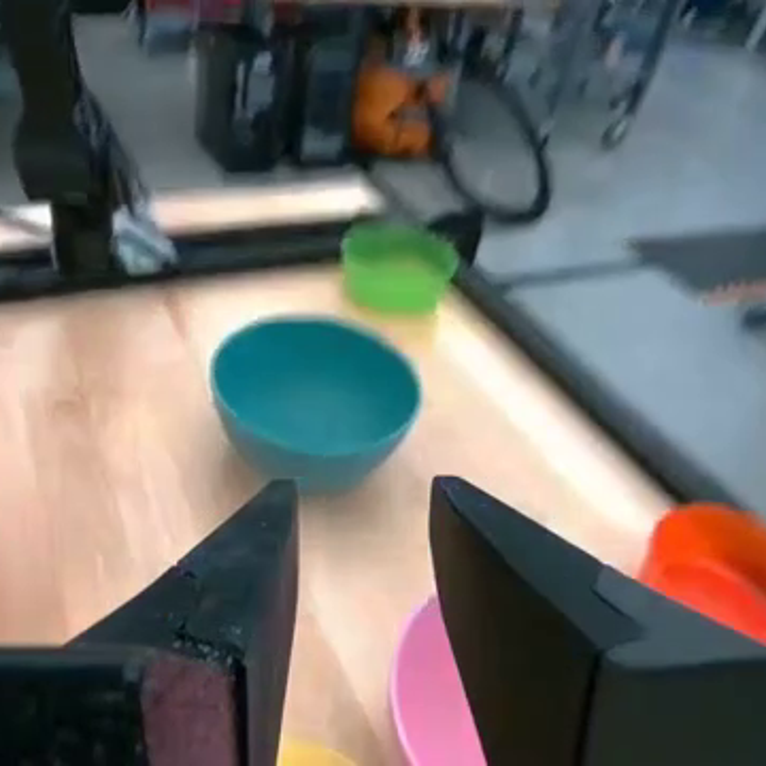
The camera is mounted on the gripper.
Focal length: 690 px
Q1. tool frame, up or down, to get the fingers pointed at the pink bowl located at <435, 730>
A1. Shift down.

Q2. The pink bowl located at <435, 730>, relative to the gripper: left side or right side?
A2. Right, as far as I can tell.

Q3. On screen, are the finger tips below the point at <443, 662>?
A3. No.

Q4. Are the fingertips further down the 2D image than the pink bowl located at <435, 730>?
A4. No.

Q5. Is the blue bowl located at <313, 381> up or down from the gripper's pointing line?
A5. Shift down.

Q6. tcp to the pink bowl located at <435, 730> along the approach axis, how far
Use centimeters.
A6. Estimated 17.4 cm.

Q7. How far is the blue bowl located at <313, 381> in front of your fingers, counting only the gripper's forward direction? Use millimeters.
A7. About 410 mm, forward only.

